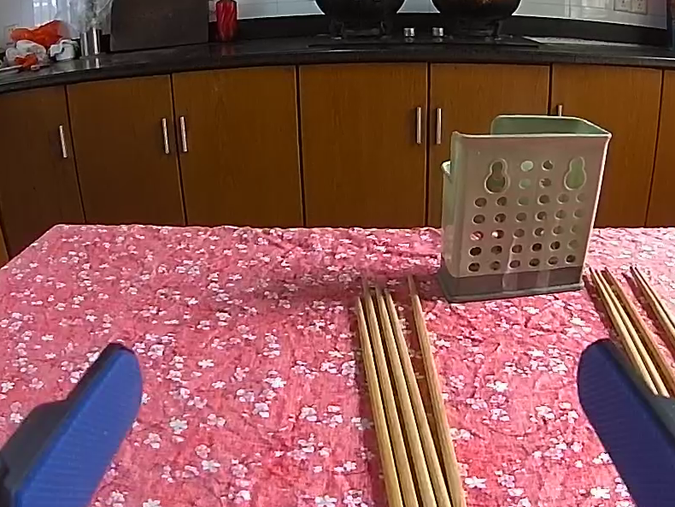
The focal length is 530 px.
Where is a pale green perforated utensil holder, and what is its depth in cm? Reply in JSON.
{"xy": [524, 209], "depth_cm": 41.1}
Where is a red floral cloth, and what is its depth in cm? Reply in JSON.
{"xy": [212, 380], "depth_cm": 33.4}
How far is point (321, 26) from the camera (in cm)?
196.6
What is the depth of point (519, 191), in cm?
40.3
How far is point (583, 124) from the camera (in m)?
0.432
